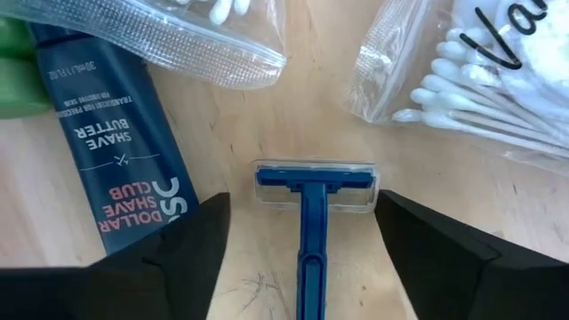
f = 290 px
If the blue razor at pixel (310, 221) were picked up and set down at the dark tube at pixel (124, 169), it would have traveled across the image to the left.
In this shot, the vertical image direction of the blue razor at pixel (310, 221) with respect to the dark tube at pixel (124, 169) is down.
